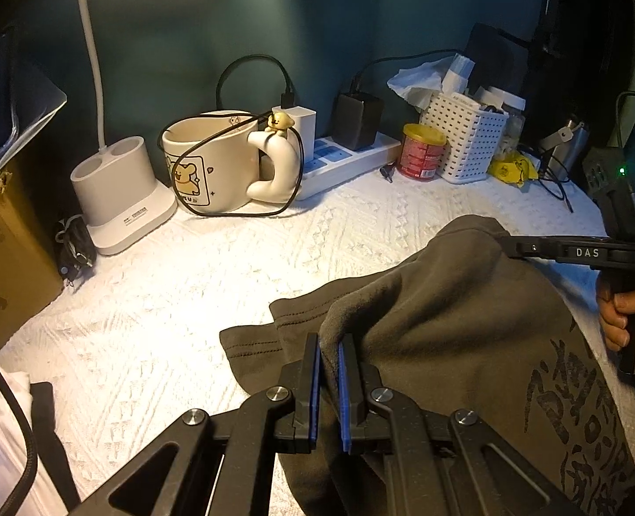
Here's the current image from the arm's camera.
How much distance separates the camera from point x=423, y=220? [centimeters] No need to be exact.
=> Looks like 27 cm.
Does point x=141, y=334 fall at a range of less than 9 cm from the camera?
=> no
Distance from point x=386, y=67 to point x=467, y=276? [centimeters] No need to be exact.
=> That's roughly 26 cm.
Please compare point x=174, y=264 and point x=386, y=67 and say which is nearer to the camera.
=> It looks like point x=174, y=264 is nearer.
Could you estimate how far point x=340, y=141 is from the camera? [centimeters] No need to be exact.
=> It's roughly 31 cm from the lens.
Work out how far point x=459, y=155 is from the camera's viewpoint. [centimeters] No need to be exact.
=> Maybe 30 cm.
